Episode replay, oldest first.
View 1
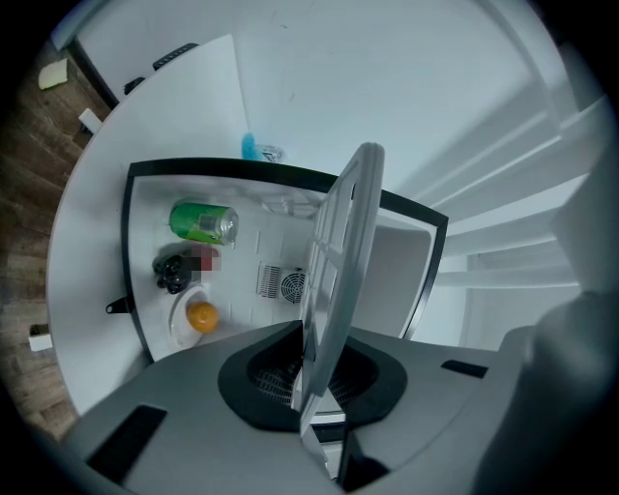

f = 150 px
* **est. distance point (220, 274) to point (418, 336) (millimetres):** 998
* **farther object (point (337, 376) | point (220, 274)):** point (220, 274)
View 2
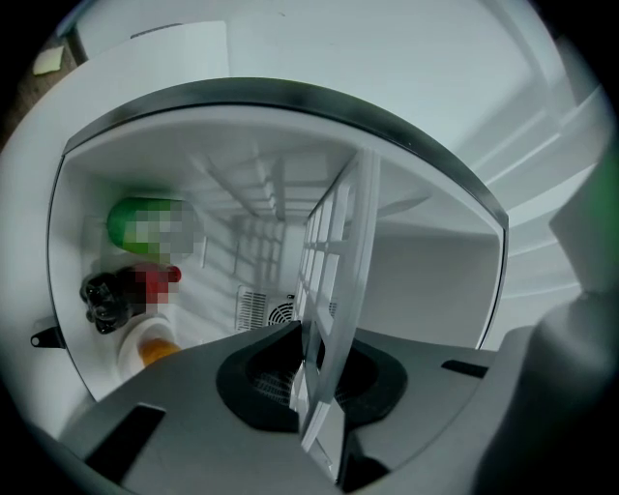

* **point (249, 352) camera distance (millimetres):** 58
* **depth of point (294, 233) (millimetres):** 250
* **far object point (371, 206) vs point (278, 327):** point (278, 327)
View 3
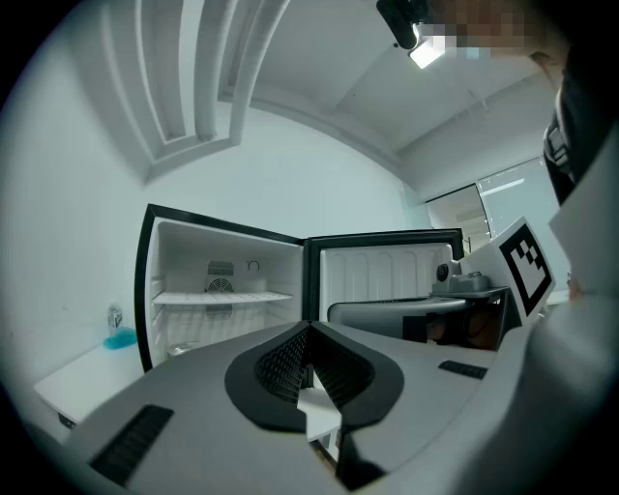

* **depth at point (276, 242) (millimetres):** 389
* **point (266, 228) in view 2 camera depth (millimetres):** 243
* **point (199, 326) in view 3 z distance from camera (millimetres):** 369
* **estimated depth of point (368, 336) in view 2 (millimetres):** 72
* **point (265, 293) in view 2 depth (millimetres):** 257
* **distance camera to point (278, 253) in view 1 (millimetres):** 274
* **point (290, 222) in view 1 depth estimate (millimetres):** 268
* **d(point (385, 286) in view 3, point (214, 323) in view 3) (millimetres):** 537
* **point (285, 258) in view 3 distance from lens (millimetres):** 489
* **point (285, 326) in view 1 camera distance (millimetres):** 91
